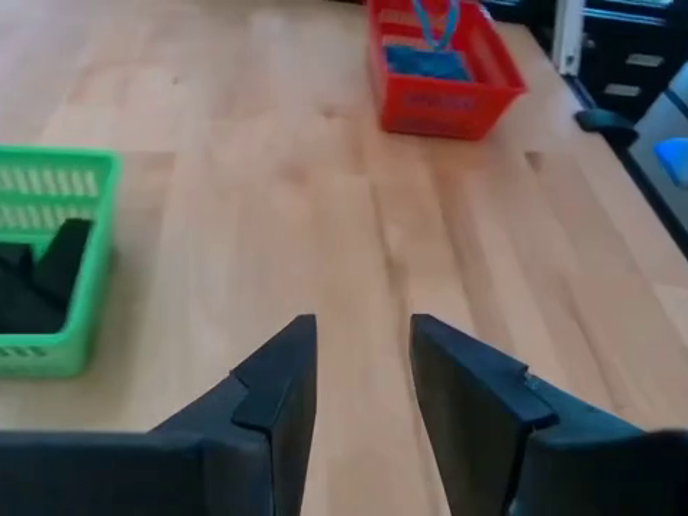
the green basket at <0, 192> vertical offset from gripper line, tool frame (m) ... 0.007 up
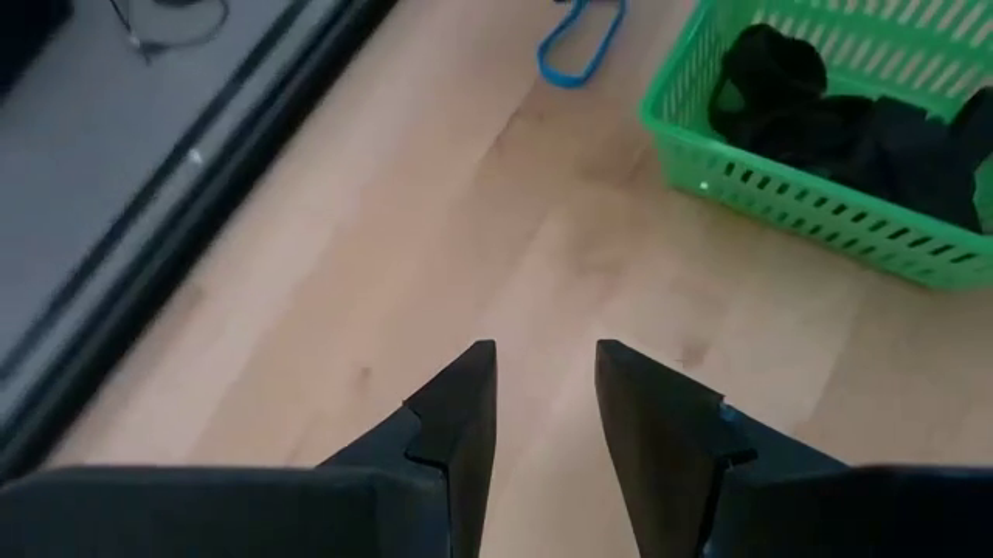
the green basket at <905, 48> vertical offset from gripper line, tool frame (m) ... 0.078 up
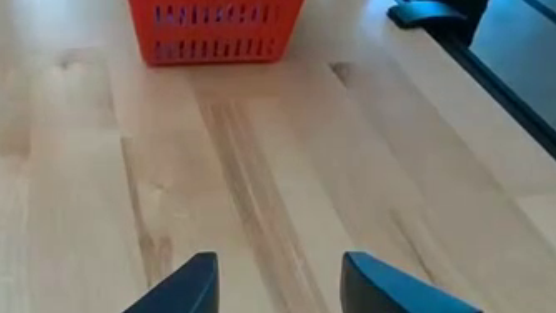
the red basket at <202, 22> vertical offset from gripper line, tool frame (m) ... 0.041 up
